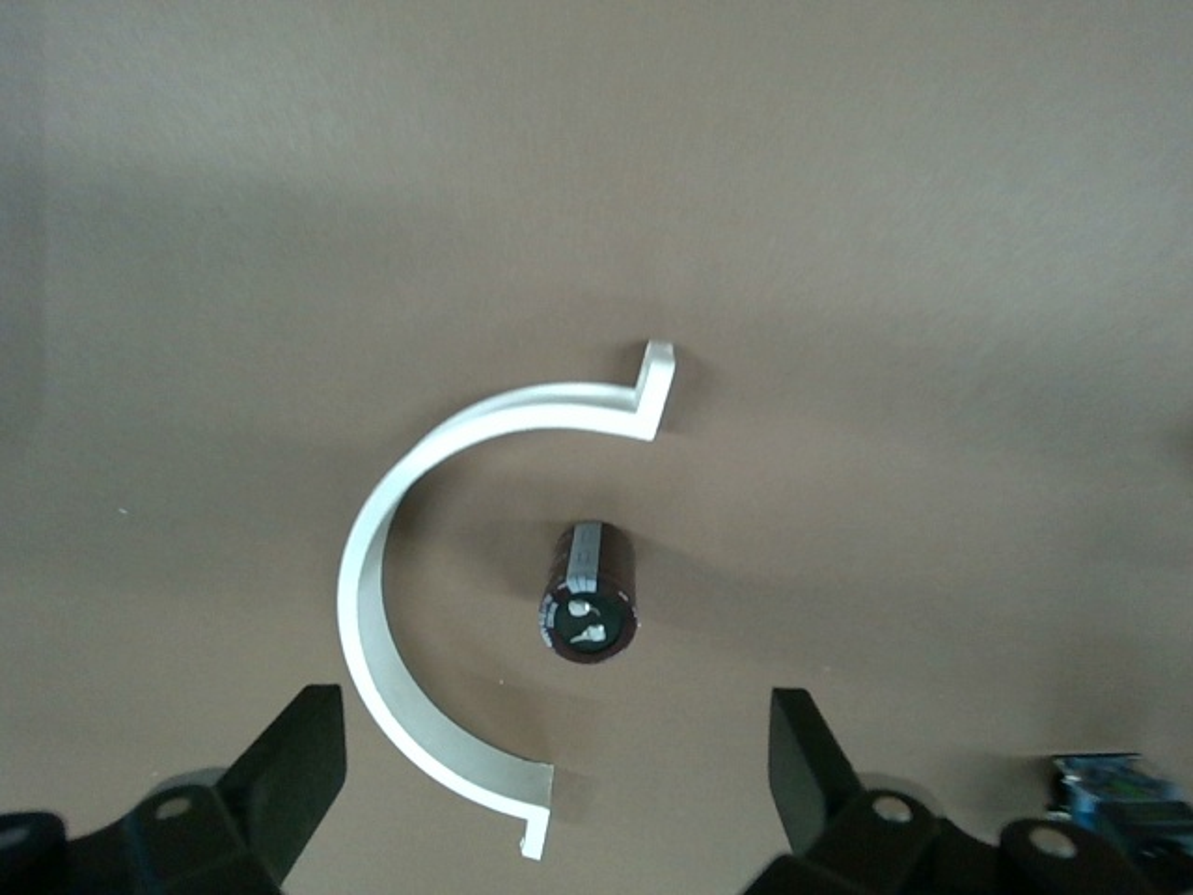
I need the 3D location of the white curved clip in the camera's coordinate frame (x right, y down, z forward). What is it in millimeters?

(-34, 124, 272)

Could you estimate the x, y, z coordinates of the capacitor relative to the camera? I'd like them in millimeters, and the axes are x right, y down, z forward.

(-5, 47, 216)

